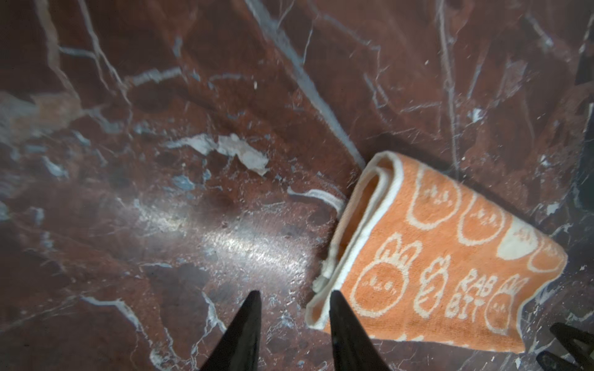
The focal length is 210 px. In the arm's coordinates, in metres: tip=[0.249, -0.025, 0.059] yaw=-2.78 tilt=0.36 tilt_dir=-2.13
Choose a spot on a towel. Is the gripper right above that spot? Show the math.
Towel: at (438, 267)
Spot straight below the gripper: (271, 244)
Offset right in the picture ~ 0.135 m
Offset up in the picture ~ -0.033 m
Picture right, in the arm's axes = (cos(yaw), sin(yaw)) = (cos(-2.78), sin(-2.78)) = (-0.935, -0.354)
Picture up, in the arm's axes = (-sin(yaw), cos(yaw)) = (0.354, -0.935)
Move = offset right * picture right + offset up * picture up = 0.135 * (-0.935, -0.354) + (-0.033) * (0.354, -0.935) = (-0.138, -0.017) m
Target = tip + move = (0.249, -0.025) + (-0.138, -0.017) = (0.111, -0.042) m
Length of the move = sqrt((-0.138)**2 + (-0.017)**2) = 0.139 m
Lined up (within 0.02 m)? 0.139 >= 0.02, so no
